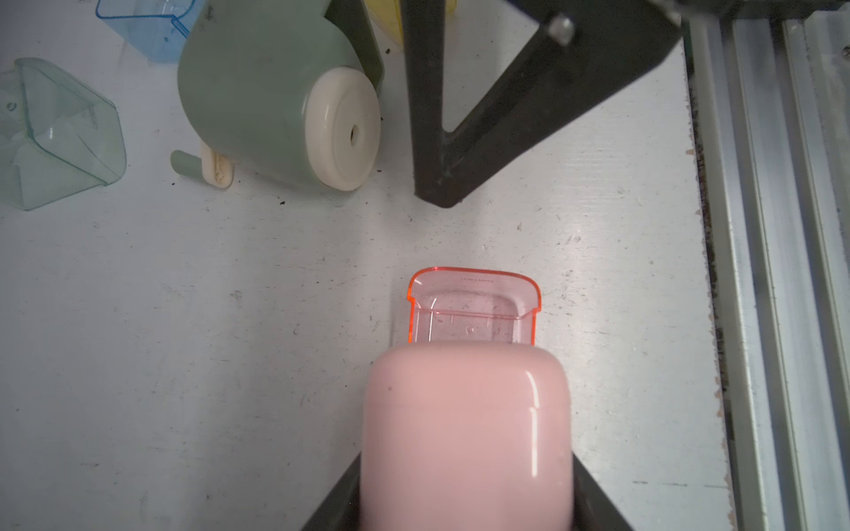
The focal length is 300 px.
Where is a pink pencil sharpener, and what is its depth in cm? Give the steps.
Pixel: (467, 428)
Opposite edges: (362, 436), (570, 436)
Size in the image = 570 − 362 = 208 px
Physical size ≈ 5.2 cm
Distance = focal length × physical size / size in the image = 300 × 5.2 / 208 = 7.5 cm
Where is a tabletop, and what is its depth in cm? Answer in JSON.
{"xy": [229, 321], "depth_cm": 15.8}
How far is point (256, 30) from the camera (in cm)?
12.3
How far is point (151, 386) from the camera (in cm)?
15.3
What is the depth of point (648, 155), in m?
0.169
